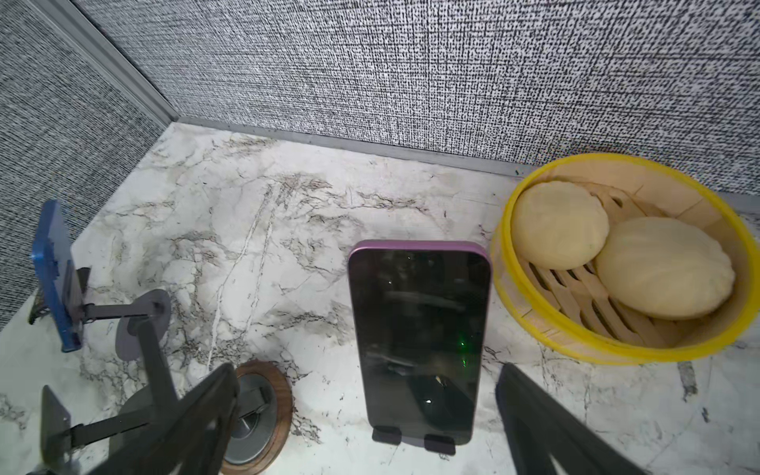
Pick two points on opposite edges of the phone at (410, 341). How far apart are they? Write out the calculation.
True span ~ 6.9 cm
Edge pixels: (357, 341), (482, 343)
Span in the image = sqrt((482 - 357)**2 + (343 - 341)**2) = 125 px
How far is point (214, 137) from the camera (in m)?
0.52
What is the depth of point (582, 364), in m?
0.23
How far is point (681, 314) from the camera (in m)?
0.19
